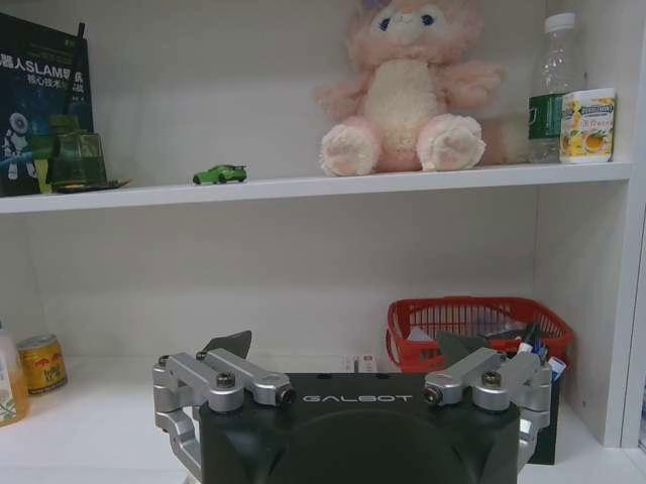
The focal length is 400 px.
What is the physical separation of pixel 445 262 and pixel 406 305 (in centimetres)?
10.2

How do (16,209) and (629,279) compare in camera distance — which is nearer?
(629,279)

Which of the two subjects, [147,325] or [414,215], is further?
[147,325]

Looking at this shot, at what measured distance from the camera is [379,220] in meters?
0.697

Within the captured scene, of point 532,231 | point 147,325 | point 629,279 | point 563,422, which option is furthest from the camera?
point 147,325

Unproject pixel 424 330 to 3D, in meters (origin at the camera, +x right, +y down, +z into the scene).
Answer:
(0.179, 0.150, 0.708)

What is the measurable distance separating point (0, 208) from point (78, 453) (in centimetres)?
34.6

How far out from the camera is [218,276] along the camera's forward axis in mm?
757

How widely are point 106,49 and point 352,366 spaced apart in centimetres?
70.2

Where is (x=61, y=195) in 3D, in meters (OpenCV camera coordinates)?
(-0.341, -0.067, 0.510)

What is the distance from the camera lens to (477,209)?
2.208 feet

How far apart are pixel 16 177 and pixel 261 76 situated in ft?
1.343

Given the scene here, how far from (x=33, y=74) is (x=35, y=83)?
1.3 cm

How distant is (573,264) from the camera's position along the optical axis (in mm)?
545

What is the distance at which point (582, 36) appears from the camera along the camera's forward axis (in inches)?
19.59

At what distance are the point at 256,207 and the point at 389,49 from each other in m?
0.340

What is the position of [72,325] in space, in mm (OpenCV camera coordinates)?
(-526, 164, 822)

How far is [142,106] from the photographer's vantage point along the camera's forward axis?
706 millimetres

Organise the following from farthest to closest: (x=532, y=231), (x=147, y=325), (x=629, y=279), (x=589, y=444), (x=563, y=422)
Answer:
(x=147, y=325), (x=532, y=231), (x=563, y=422), (x=589, y=444), (x=629, y=279)

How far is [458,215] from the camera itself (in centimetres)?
67.9

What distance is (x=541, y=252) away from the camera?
653mm

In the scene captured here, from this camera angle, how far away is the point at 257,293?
0.754 metres

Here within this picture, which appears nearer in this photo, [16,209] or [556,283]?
[16,209]
